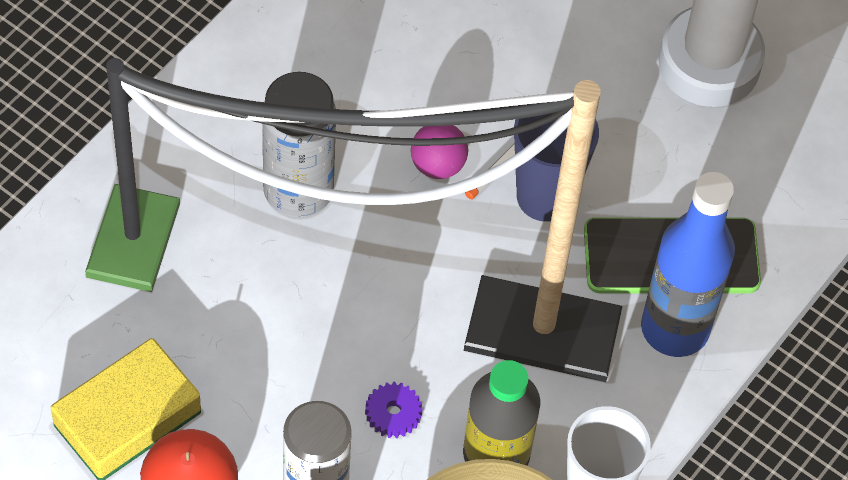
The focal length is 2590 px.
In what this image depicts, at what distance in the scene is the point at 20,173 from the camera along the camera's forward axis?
3.21 metres

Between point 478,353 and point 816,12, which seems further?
point 816,12

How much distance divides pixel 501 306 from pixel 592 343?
0.08 metres

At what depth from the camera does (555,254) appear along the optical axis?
2.07m

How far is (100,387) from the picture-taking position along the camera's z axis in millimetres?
2122

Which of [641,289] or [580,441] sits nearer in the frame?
[580,441]

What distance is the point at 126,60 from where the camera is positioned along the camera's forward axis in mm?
3304

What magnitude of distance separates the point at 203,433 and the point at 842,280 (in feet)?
4.32

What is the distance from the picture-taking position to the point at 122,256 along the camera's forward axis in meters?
2.21

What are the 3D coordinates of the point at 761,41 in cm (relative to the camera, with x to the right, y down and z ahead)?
(30.3, -17.8, 232.5)

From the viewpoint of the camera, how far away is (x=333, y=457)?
199.7 centimetres

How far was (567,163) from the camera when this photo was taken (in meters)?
1.95

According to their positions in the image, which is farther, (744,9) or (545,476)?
(744,9)

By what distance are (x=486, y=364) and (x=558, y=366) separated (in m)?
0.06

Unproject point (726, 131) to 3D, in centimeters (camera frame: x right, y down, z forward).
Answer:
(27.1, -9.7, 231.6)

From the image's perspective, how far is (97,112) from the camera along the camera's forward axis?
3264 millimetres

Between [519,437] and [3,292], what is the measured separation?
469 millimetres
